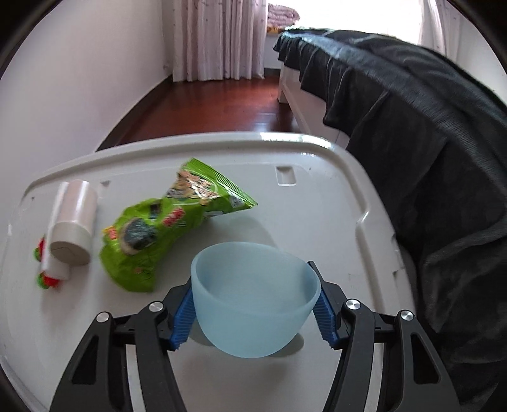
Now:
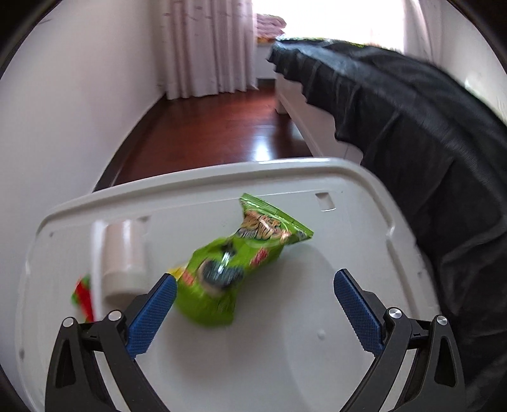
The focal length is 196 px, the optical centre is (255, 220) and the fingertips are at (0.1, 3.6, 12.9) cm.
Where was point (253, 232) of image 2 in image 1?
[180, 192]
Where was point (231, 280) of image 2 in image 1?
[143, 239]
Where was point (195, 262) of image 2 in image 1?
[122, 220]
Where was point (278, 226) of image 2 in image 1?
[207, 188]
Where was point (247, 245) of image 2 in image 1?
[172, 205]
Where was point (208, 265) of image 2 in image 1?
[133, 223]
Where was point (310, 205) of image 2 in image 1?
[267, 177]
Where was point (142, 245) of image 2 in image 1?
[94, 205]
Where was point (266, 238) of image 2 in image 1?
[188, 195]
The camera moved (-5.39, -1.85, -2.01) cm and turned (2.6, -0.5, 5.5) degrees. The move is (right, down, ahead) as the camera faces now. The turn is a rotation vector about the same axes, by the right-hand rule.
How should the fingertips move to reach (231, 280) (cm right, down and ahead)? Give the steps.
Match in image 1: (143, 239)
Lens distortion: too large to triangulate
Depth by eye: about 13.5 cm
Right of the camera: about -1.7 cm
Down from the camera: about 4.3 cm
Offset = (right, down, depth) - fingertips = (-1.7, 4.3, 13.5) - (0.1, 3.6, 12.9) = (-1.8, 0.7, 0.6) cm
Would the fingertips close on that exact spot? yes
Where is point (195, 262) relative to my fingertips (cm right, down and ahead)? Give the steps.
Match in image 1: (122, 220)
Lens distortion: too large to triangulate
Depth by eye: about 14.8 cm
Right of the camera: about -4.8 cm
Down from the camera: about 3.4 cm
Offset = (right, down, depth) - fingertips = (-4.8, 3.4, 14.8) - (0.1, 3.6, 12.9) = (-4.9, -0.2, 1.9) cm
Would the fingertips close on that exact spot? no
